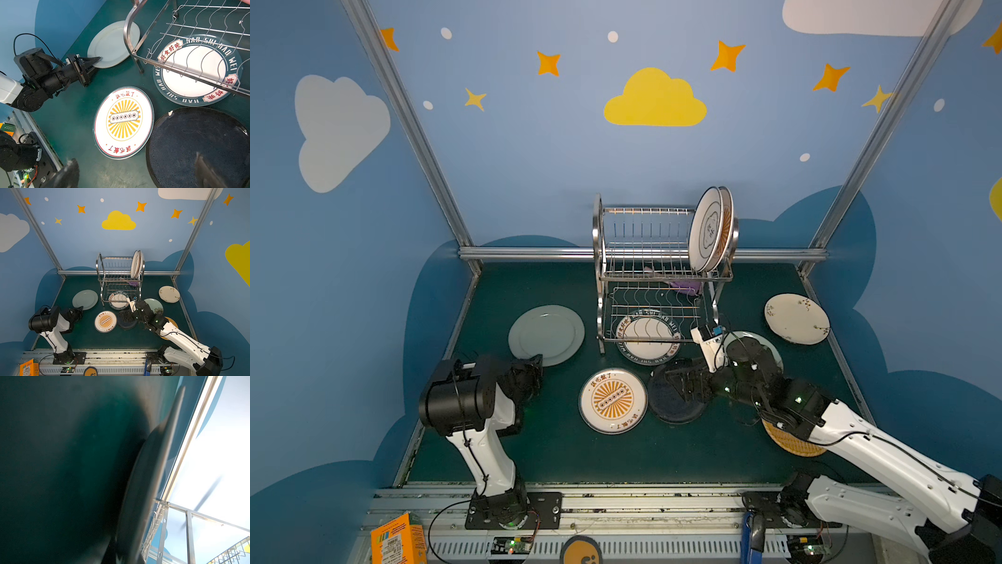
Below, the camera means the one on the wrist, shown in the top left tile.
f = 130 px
lateral gap to the dark navy plate seen at (x=185, y=142): right by 112 millimetres
distance, fingertips to the sunburst plate seen at (x=124, y=121): 250 millimetres
sideways offset of the lettered-rim plate seen at (x=185, y=84) from fingertips: right by 134 millimetres
